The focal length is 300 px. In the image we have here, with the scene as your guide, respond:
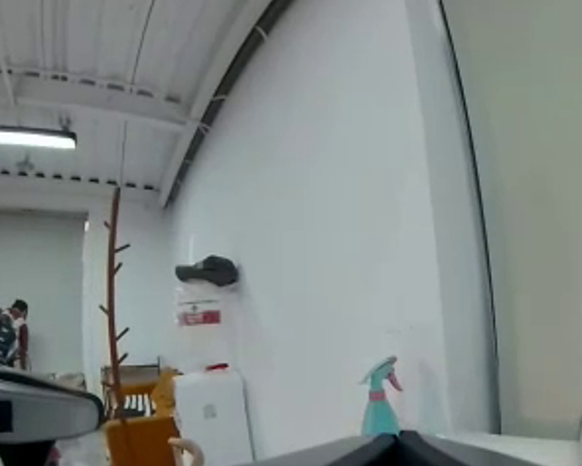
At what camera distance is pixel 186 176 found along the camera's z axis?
10.693 ft

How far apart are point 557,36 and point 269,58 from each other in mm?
1400

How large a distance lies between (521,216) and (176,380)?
4.485ft

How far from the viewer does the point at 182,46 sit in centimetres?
205.5

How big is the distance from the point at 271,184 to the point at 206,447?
42.71 inches

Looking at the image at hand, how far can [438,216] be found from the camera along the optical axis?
522 millimetres

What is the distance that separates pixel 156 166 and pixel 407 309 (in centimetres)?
353.3

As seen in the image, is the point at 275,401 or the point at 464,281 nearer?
the point at 464,281

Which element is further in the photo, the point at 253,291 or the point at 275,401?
the point at 253,291

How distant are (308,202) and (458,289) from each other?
21.53 inches

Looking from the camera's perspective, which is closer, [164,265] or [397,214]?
[397,214]

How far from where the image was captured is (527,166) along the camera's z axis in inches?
19.12

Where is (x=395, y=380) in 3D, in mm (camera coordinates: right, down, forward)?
(195, 294, 524)

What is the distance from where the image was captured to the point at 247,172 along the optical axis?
1.494 m

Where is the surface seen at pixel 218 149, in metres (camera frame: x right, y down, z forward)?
(-0.508, -0.568, 2.162)

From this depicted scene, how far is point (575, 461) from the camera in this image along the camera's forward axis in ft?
0.662

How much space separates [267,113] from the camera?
1.407 m

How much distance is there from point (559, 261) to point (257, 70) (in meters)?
1.775

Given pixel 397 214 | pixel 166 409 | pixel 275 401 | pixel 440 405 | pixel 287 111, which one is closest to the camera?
pixel 440 405

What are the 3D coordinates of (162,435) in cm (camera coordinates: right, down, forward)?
(-87.5, 116.2, 164.7)

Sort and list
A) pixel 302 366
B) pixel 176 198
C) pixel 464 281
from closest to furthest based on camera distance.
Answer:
pixel 464 281 → pixel 302 366 → pixel 176 198

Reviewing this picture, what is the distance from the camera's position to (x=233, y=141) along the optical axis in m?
1.817

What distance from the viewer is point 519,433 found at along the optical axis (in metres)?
0.384
